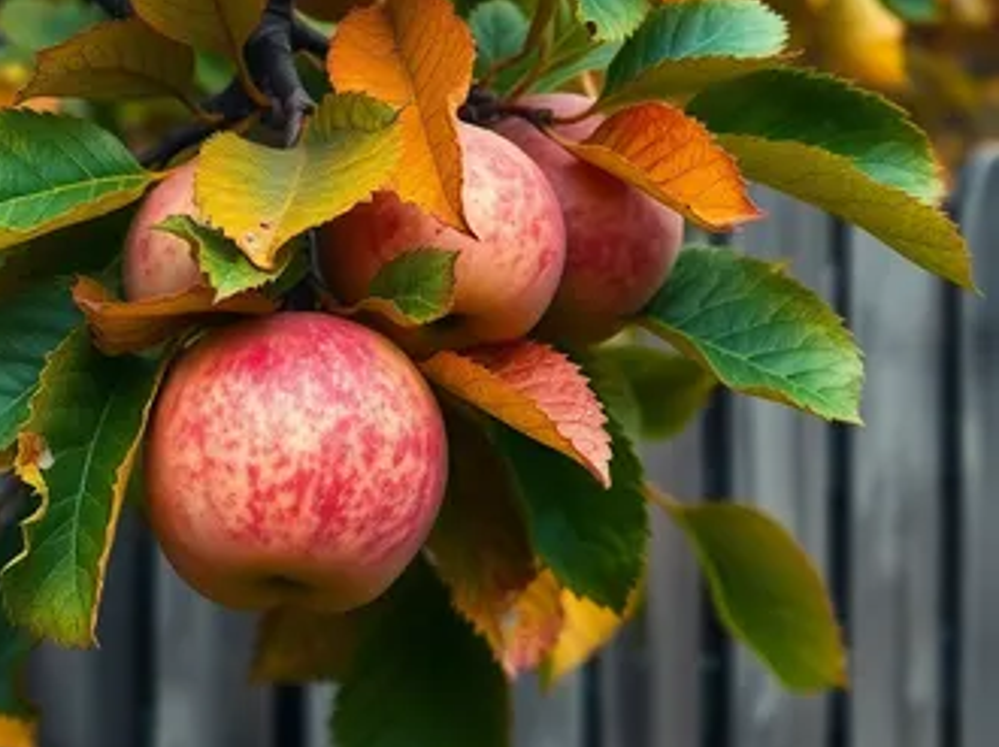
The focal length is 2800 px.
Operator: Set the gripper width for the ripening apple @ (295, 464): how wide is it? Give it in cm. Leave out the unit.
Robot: 7.6
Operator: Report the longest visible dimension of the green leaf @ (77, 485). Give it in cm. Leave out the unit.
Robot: 6.9
